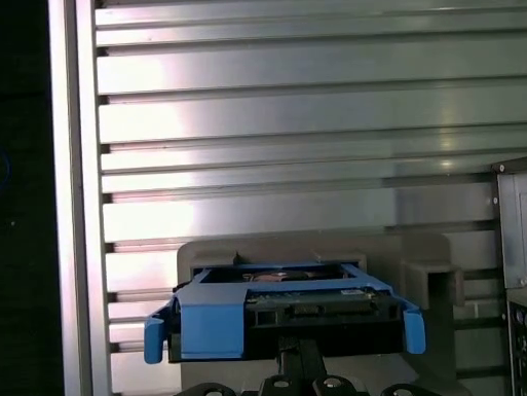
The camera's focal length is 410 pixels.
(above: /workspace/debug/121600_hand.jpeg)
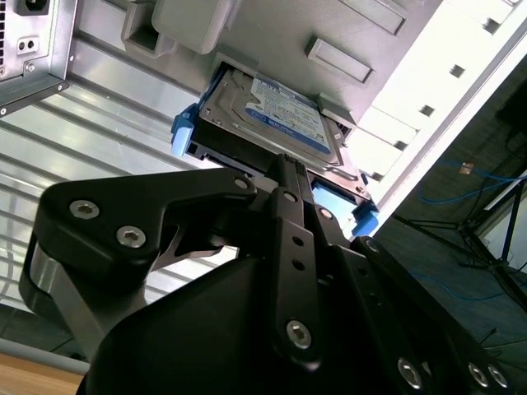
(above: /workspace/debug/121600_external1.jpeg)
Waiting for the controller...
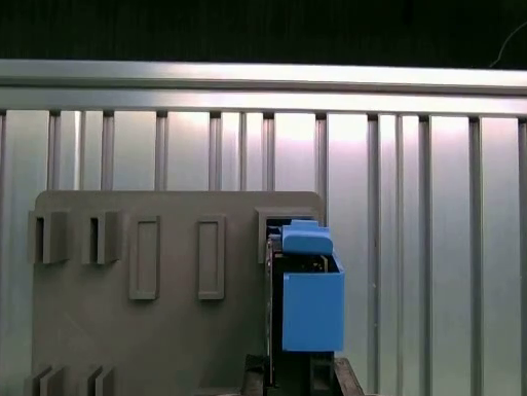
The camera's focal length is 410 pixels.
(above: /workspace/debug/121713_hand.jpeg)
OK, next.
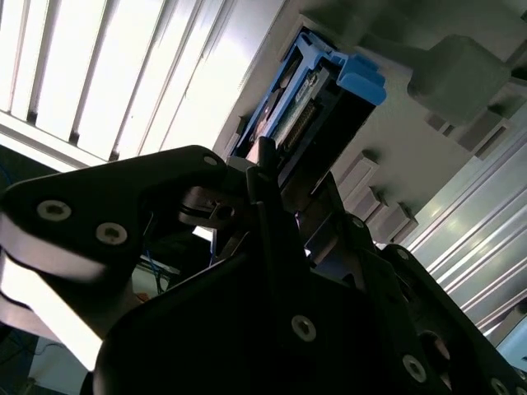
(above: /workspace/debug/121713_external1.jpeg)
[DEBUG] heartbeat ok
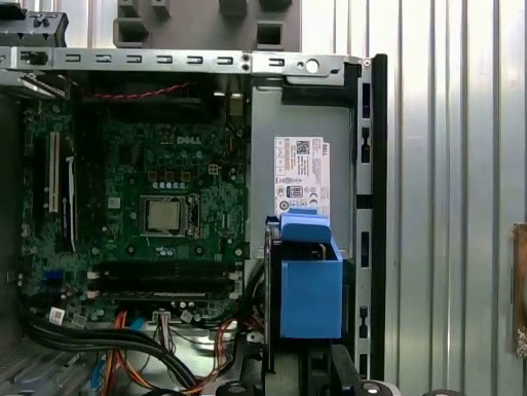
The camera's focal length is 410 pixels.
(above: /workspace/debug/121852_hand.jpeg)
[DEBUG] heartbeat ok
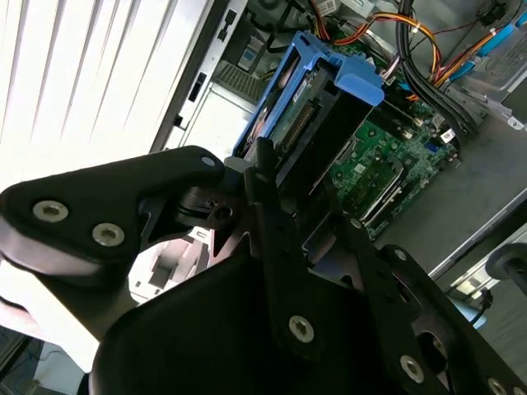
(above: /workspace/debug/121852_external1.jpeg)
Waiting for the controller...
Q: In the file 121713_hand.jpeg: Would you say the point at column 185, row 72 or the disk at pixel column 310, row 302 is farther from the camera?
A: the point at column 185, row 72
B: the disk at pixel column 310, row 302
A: A
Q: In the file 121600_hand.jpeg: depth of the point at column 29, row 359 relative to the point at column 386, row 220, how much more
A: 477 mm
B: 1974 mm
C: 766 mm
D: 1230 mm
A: C
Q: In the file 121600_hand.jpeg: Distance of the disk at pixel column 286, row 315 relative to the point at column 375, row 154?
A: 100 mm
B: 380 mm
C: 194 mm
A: C
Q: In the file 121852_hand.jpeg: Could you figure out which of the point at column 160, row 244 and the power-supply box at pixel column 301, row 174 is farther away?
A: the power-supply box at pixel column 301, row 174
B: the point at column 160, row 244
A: B
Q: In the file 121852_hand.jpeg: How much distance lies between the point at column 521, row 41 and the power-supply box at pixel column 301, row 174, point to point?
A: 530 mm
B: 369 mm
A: B
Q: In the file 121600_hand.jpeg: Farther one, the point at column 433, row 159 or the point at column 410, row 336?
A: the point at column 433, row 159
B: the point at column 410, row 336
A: A
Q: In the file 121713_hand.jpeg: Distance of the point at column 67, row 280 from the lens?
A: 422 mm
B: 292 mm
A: B
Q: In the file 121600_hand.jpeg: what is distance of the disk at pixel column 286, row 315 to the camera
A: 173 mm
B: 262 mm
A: A
